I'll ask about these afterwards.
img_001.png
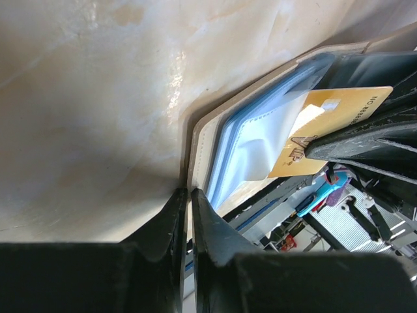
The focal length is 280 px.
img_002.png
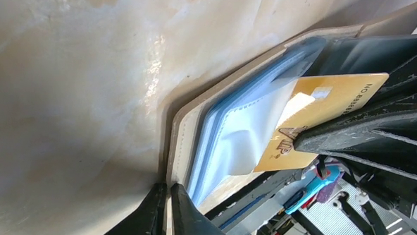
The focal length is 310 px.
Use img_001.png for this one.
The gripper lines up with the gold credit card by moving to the right.
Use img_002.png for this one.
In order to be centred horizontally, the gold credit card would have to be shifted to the left.
